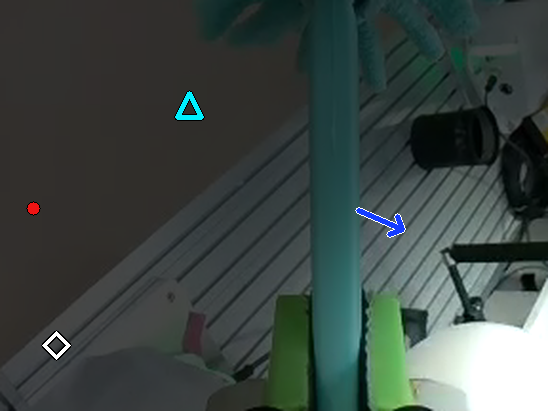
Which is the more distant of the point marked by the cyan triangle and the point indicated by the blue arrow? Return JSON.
{"estimate": "point indicated by the blue arrow"}

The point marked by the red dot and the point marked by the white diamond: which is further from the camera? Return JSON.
{"estimate": "point marked by the white diamond"}

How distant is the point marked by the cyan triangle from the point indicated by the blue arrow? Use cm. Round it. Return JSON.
{"estimate_cm": 50}

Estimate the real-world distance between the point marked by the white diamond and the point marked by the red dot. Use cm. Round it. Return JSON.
{"estimate_cm": 20}

